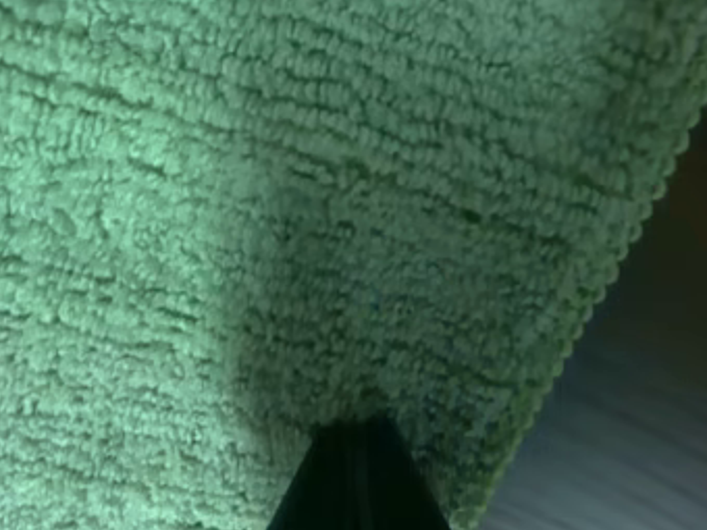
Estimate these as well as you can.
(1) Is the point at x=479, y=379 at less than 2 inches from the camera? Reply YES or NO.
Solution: NO
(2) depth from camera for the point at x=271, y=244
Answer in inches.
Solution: 3.4 inches
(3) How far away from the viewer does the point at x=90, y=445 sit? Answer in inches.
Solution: 3.6 inches
